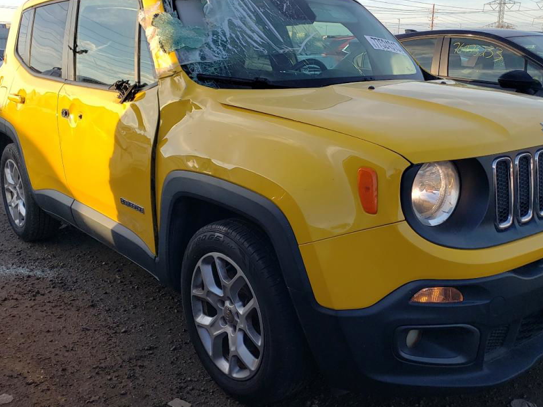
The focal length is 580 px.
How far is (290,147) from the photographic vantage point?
2.11 meters

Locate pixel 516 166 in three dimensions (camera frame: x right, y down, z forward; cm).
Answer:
(89, -13, 208)

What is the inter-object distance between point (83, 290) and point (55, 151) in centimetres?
92

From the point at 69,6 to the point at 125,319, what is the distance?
2.00m

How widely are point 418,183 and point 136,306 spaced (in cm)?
219

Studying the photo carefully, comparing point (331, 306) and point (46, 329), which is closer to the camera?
point (331, 306)

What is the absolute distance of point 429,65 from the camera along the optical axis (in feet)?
20.3

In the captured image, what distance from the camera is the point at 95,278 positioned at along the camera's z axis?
4.02m

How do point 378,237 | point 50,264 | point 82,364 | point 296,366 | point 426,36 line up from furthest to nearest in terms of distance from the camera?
point 426,36, point 50,264, point 82,364, point 296,366, point 378,237

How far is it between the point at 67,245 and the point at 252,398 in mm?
2768

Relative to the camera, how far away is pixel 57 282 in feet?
13.0

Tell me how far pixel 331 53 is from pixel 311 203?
4.51 ft

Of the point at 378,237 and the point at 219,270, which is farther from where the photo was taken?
the point at 219,270

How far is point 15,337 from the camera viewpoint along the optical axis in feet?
10.5

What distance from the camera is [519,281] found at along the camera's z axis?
6.38ft

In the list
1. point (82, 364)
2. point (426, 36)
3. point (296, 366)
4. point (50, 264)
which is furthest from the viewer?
point (426, 36)

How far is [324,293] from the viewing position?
6.55 feet

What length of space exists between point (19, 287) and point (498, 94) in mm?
3170

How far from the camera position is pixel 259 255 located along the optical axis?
7.22 ft

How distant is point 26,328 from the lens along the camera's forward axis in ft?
10.9

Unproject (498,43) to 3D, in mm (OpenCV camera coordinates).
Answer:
(2255, -1586, 5693)

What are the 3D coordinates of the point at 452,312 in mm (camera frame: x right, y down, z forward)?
(599, 362, 1892)

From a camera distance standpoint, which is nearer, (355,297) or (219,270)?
(355,297)
